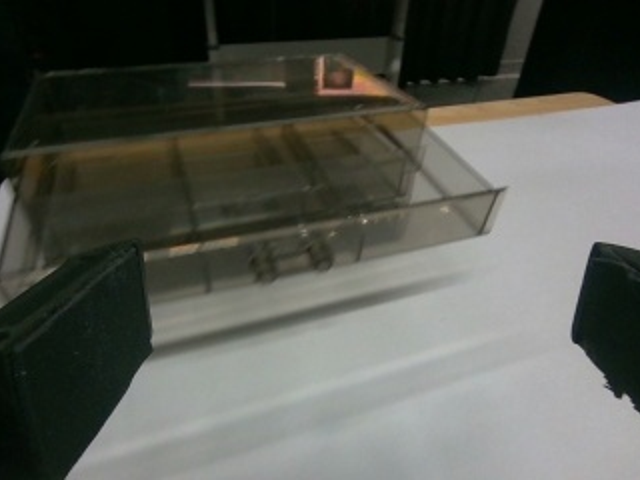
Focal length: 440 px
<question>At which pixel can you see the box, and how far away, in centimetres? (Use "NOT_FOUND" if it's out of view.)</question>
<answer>(227, 181), 25.3cm</answer>
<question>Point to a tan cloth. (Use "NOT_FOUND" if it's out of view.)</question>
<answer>NOT_FOUND</answer>
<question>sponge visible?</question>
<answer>No.</answer>
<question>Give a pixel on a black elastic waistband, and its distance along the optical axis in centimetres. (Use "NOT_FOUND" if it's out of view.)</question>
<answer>NOT_FOUND</answer>
